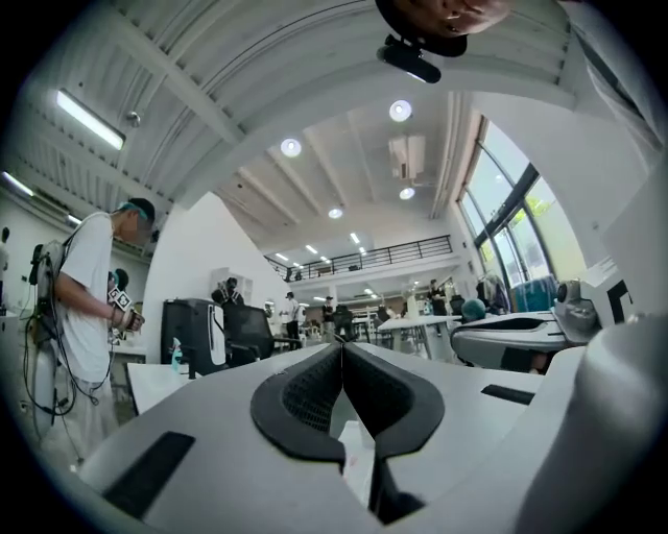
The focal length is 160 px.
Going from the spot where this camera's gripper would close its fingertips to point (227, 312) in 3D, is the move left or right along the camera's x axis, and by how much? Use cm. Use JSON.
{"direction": "left", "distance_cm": 93.5}

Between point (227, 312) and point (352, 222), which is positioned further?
point (352, 222)

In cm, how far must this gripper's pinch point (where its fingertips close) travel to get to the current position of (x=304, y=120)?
159.1

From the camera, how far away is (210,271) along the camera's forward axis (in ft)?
8.428

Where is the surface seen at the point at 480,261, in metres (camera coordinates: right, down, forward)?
(4.580, -0.149, 4.027)

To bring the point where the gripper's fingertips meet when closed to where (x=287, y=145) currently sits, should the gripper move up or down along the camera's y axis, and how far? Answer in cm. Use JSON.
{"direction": "up", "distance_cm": 308.2}

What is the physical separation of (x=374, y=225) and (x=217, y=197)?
5.617m

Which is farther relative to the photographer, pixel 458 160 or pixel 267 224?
pixel 267 224

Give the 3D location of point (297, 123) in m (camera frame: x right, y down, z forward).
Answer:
(-0.334, -1.208, 1.045)

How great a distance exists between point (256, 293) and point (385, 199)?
20.579 ft

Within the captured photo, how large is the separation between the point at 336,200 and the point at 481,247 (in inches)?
232.48

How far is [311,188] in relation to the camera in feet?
19.732

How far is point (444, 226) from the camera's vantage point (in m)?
5.686

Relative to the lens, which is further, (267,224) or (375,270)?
(267,224)

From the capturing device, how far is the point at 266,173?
4973 millimetres

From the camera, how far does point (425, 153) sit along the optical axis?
12.822ft

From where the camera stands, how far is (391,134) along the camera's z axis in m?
3.708

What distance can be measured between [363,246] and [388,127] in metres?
4.774

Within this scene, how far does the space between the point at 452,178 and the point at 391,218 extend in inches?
112.80

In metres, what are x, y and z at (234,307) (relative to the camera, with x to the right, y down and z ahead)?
(-0.910, 0.366, 1.227)

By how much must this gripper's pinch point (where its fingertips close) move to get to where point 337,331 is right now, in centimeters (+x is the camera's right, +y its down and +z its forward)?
(-0.3, 140.8, 325.9)

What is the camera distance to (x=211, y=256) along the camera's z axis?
103.13 inches

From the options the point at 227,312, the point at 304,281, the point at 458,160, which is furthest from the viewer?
the point at 304,281

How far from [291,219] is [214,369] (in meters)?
6.920

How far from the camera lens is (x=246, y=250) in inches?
146.73

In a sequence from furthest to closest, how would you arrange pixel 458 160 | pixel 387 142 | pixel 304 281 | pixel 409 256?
pixel 304 281 → pixel 409 256 → pixel 387 142 → pixel 458 160

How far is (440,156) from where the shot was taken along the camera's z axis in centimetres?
388.8
